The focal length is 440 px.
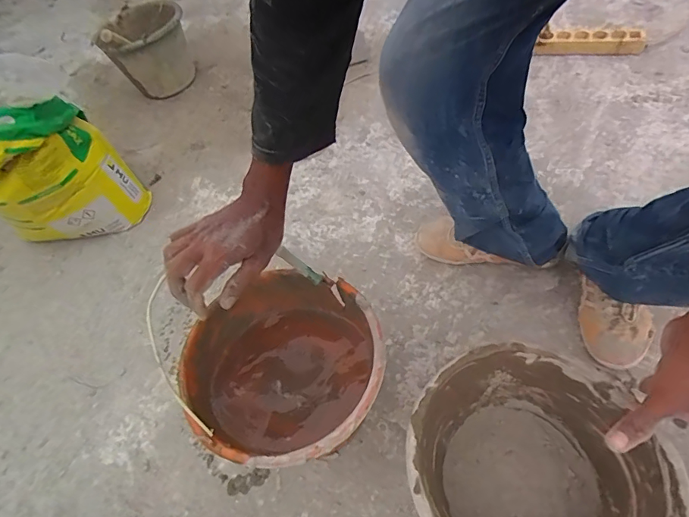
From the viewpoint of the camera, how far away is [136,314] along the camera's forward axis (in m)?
0.897

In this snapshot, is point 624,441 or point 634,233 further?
point 634,233

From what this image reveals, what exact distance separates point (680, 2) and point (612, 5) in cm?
16.5

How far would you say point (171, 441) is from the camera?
0.739 meters

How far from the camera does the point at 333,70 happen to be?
45.3 centimetres

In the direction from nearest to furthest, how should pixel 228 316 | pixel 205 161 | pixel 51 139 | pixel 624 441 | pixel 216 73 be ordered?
pixel 624 441
pixel 228 316
pixel 51 139
pixel 205 161
pixel 216 73

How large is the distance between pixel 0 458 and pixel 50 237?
477 millimetres

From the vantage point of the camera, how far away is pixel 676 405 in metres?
0.408

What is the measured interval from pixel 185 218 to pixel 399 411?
26.79 inches

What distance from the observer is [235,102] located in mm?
1333

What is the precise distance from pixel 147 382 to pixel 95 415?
0.325 feet

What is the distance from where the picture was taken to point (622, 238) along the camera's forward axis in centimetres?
64.1

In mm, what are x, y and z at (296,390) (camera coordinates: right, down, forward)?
(-66, 183, 599)

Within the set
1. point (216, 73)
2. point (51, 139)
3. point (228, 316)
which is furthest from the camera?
point (216, 73)

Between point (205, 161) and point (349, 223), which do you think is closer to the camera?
point (349, 223)

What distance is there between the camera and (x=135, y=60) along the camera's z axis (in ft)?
4.170

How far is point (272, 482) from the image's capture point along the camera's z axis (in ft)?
2.233

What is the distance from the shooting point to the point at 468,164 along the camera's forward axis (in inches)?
23.09

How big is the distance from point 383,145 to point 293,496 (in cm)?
80.7

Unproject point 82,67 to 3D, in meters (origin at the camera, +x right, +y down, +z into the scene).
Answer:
(-0.955, -0.696, 1.591)

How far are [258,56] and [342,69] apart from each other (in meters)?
0.090

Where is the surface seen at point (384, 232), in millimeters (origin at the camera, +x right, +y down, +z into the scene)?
(87, -56, 939)

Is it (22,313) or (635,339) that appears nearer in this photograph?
(635,339)
